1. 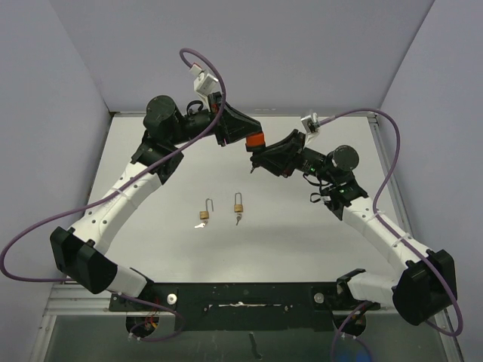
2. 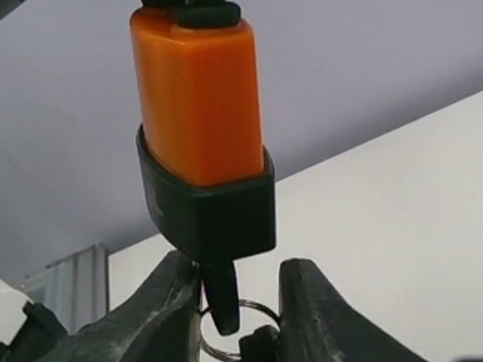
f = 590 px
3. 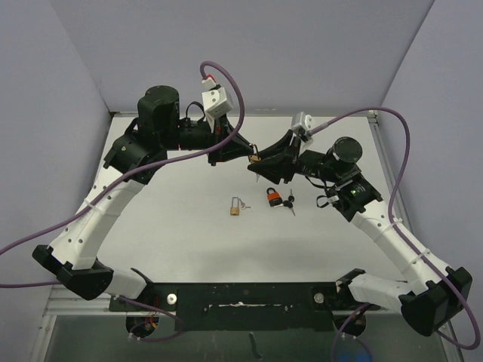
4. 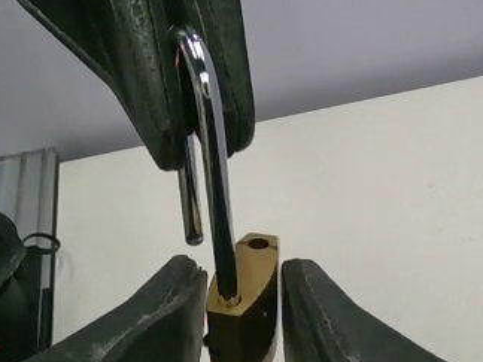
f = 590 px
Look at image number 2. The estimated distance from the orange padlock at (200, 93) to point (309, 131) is 29.2 in.
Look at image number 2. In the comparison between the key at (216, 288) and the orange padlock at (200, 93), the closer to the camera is the orange padlock.
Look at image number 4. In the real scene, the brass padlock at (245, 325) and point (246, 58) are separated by 2.2 in, point to point.
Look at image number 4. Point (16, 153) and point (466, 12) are 25.9 in apart.
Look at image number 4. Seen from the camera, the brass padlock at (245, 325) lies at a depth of 4.8 in.
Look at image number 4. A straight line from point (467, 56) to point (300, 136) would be 11.5 in long.
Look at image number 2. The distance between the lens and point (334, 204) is 29.0 in.
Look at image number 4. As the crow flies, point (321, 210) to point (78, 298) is 11.4 in.
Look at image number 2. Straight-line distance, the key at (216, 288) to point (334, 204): 24.7 in.
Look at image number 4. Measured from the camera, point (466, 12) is 32.0 in away.
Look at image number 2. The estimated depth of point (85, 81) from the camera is 28.9 in.
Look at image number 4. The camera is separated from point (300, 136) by 31.2 in.
